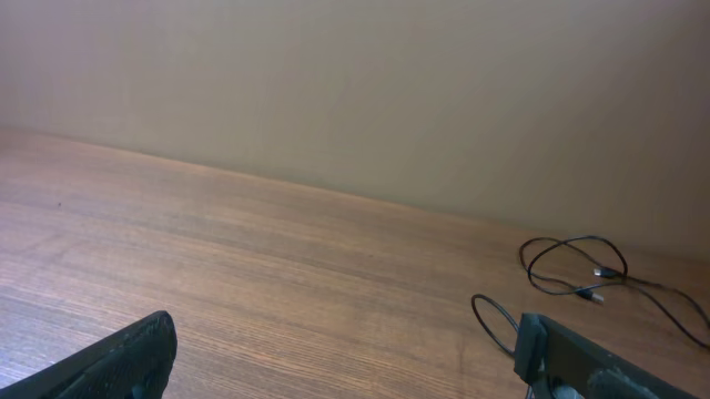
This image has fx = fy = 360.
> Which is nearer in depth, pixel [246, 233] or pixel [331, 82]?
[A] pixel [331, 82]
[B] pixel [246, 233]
[B]
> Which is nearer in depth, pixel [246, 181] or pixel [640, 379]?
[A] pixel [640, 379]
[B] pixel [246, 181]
[A]
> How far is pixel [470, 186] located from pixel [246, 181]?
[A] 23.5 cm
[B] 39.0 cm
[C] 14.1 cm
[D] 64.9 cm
[B]
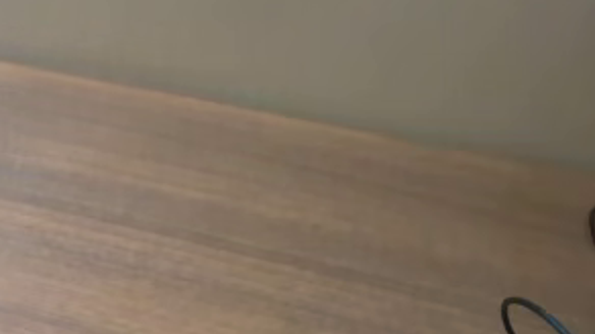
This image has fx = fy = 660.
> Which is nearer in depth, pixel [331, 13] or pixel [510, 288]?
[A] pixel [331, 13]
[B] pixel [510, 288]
[B]
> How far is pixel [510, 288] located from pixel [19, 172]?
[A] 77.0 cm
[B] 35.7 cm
[B]
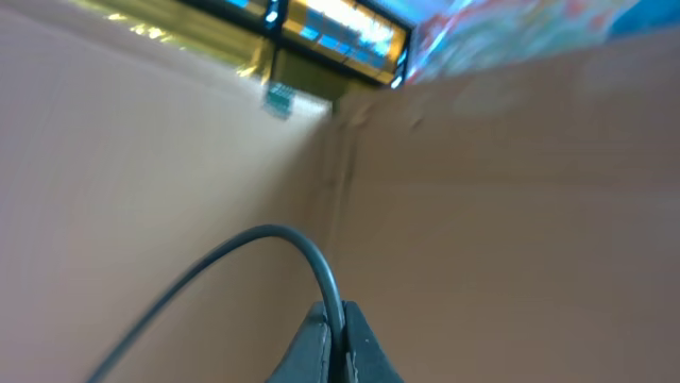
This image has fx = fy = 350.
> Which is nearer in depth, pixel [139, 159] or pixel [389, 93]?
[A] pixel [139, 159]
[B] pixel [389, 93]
[A]
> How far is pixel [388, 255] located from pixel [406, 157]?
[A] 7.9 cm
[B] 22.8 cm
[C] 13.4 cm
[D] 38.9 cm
[C]
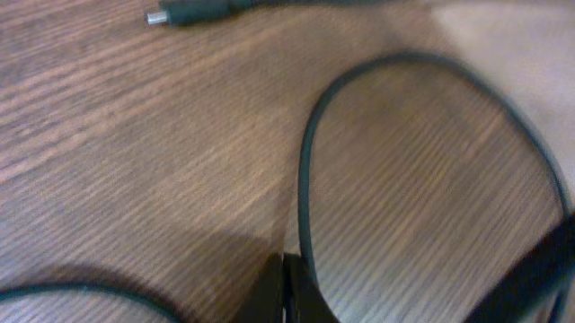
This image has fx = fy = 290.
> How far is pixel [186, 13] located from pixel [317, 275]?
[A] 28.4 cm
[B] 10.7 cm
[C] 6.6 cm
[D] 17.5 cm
[B]
